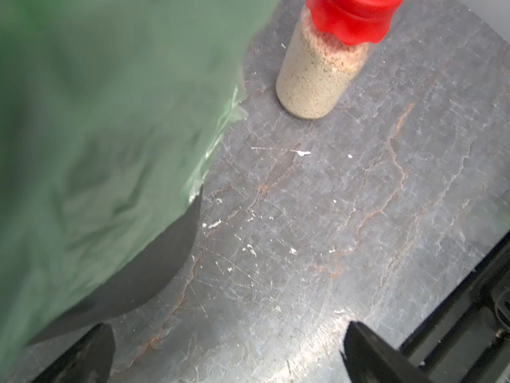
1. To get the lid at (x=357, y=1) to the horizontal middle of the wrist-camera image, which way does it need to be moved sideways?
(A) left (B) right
A
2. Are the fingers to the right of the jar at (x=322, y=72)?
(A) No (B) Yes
A
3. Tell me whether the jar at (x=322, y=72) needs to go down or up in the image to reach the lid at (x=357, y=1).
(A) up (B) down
A
